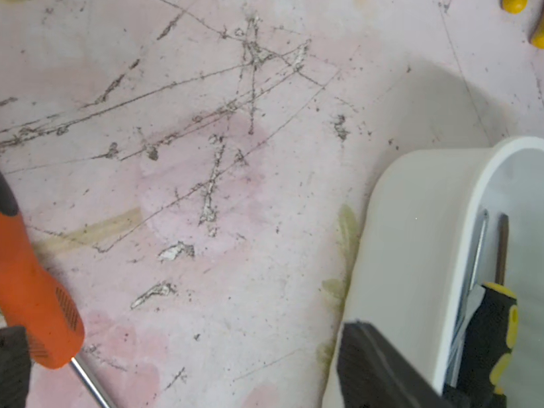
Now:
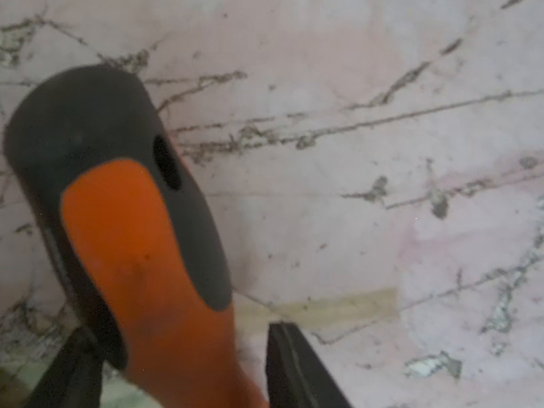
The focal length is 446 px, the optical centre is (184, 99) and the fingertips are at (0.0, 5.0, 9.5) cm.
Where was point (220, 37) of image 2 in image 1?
out of view
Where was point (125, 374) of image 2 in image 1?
out of view
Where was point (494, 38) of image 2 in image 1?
[158, 55]
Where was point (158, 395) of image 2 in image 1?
out of view
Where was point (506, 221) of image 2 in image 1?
[194, 154]
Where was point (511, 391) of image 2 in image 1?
[228, 257]
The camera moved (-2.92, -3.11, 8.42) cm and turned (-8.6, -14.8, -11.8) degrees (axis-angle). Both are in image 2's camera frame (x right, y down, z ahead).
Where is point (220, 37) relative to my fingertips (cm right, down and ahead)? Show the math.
Match in image 1: out of view, so can't triangulate
Depth by eye ≈ 9.8 cm
Right of the camera = (x − centre x) × depth ÷ focal length = (220 − 184) × 9.8 ÷ 446 = 0.8 cm
Down from the camera = (y − centre y) × depth ÷ focal length = (37 − 99) × 9.8 ÷ 446 = -1.4 cm
From the fingertips = (right, down, depth) − fingertips = (0.8, -1.4, 9.8) − (0.0, 5.0, 9.5) = (0.8, -6.4, 0.3) cm
Between the fingers? no
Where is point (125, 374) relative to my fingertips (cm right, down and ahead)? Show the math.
Match in image 1: out of view, so can't triangulate
Depth by eye ≈ 7.8 cm
Right of the camera ≈ -1.0 cm
Down from the camera ≈ 4.5 cm
From the fingertips = (right, down, depth) − fingertips = (-1.0, 4.5, 7.8) − (0.0, 5.0, 9.5) = (-1.0, -0.5, -1.7) cm
Between the fingers? maybe
